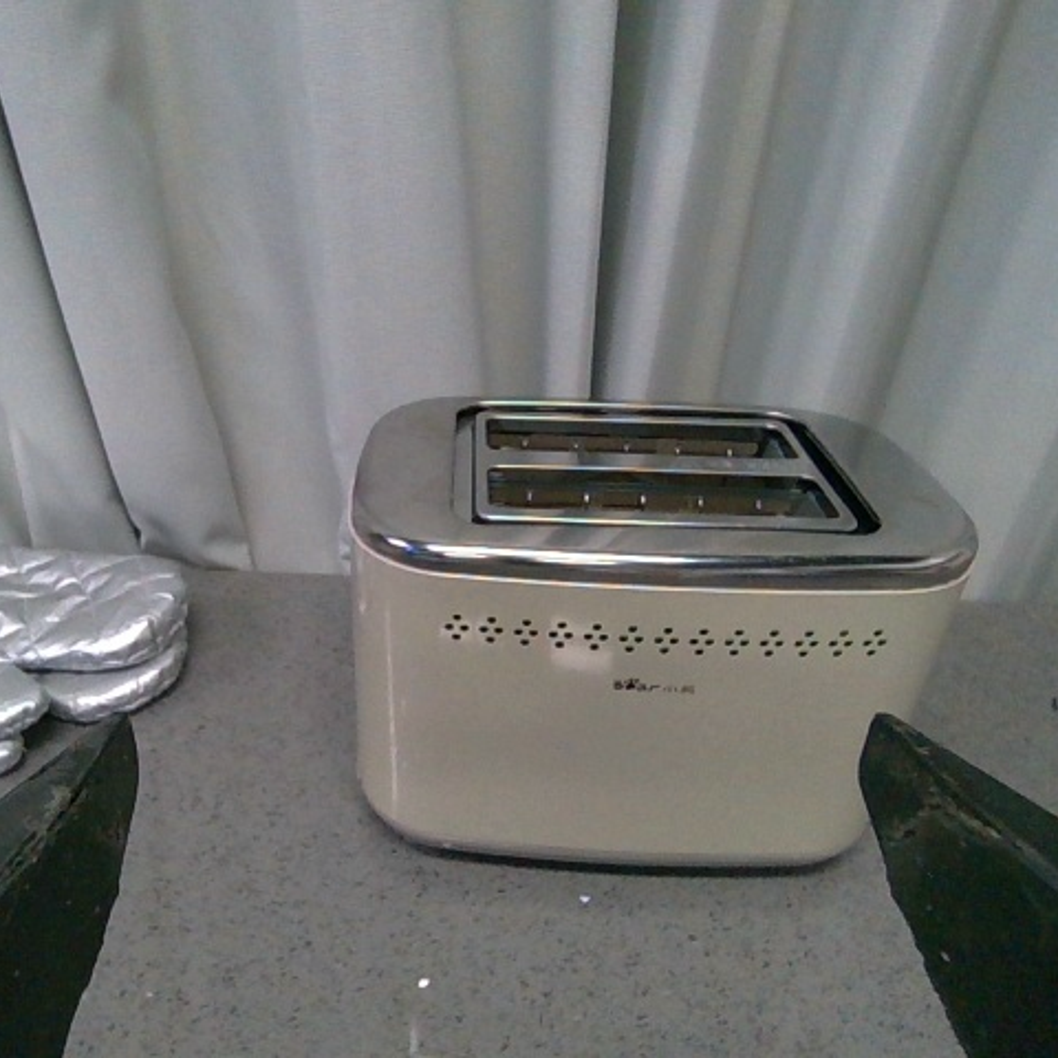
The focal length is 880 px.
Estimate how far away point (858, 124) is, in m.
0.485
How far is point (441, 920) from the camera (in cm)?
39.5
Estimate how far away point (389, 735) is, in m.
0.389
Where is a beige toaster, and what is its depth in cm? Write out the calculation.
Position in the image: (642, 622)
Opposite edges: (356, 624), (938, 644)
Apparent span = sqrt((938 - 356)^2 + (644 - 624)^2) = 582 px
True span: about 23.1 cm
Distance = focal length * true span / apparent span = 880 * 23.1 / 582 = 34.9 cm
